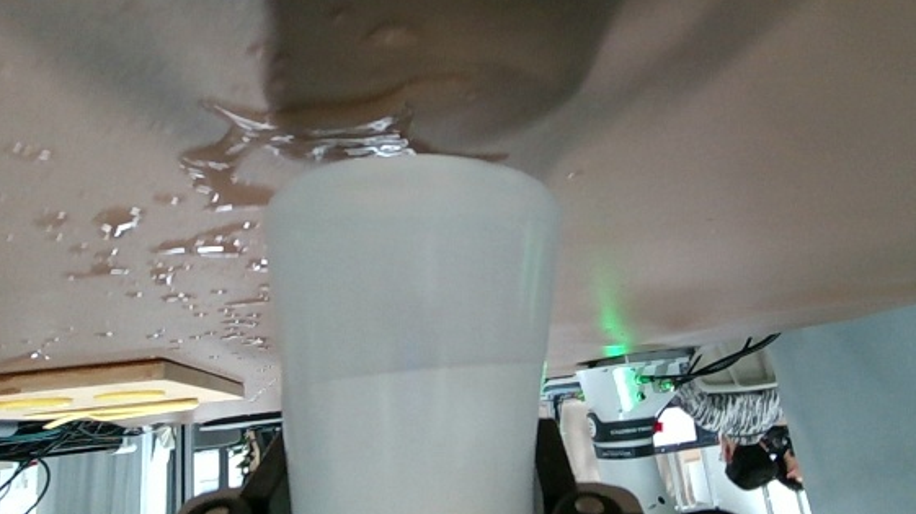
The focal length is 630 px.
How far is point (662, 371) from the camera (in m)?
1.204
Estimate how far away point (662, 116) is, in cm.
17.0
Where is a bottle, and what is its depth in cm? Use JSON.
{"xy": [410, 359], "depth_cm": 11.7}
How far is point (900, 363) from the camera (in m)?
1.513
